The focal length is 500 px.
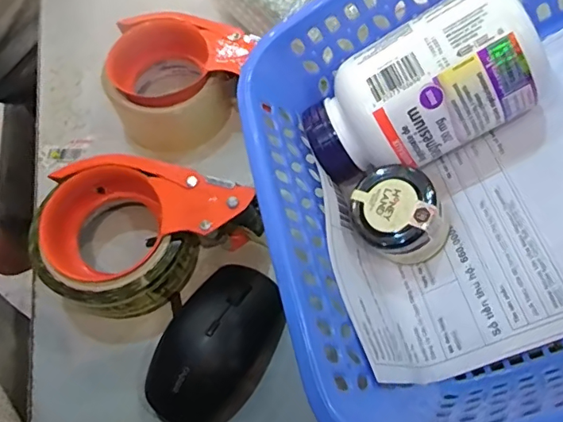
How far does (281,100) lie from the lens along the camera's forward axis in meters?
0.28

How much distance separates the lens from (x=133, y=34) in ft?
1.32

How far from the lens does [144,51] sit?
0.41m

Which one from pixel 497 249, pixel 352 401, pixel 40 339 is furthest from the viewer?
pixel 40 339

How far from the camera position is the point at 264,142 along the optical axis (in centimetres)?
24.9

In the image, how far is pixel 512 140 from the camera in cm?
25.9

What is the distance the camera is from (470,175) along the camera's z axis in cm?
26.4

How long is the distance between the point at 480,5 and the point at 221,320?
0.754ft

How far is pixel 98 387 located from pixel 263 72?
228 millimetres

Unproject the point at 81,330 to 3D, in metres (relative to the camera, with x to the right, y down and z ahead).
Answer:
(-0.137, 0.082, 0.352)

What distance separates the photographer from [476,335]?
0.23m

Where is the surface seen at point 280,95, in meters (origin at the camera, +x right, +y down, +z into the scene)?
(0.000, -0.065, 0.279)

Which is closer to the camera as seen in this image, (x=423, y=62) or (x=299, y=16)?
(x=423, y=62)

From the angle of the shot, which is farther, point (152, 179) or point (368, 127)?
point (152, 179)

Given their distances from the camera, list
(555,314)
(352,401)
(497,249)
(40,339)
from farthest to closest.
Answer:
(40,339), (497,249), (555,314), (352,401)

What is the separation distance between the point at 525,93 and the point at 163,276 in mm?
236

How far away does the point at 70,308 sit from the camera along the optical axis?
0.36 meters

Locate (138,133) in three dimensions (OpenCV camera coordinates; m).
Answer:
(-0.123, -0.067, 0.438)

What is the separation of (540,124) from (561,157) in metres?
0.02

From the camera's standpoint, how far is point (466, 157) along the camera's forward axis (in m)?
0.27

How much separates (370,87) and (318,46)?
0.05 metres

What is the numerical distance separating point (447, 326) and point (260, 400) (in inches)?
5.50

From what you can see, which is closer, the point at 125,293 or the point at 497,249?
the point at 497,249
